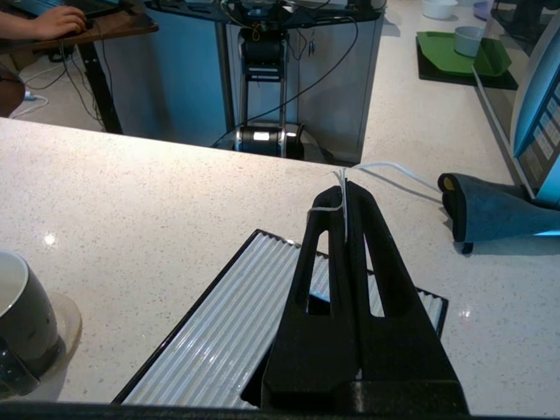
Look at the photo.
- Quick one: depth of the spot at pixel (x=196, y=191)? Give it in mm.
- 525 mm
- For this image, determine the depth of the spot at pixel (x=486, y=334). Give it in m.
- 0.350 m
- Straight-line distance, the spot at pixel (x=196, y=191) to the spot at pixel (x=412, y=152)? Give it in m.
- 0.340 m
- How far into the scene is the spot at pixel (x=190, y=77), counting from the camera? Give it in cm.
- 172.5 cm
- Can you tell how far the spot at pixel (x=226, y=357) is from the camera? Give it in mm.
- 188 mm
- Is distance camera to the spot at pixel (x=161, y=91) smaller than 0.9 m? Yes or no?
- No
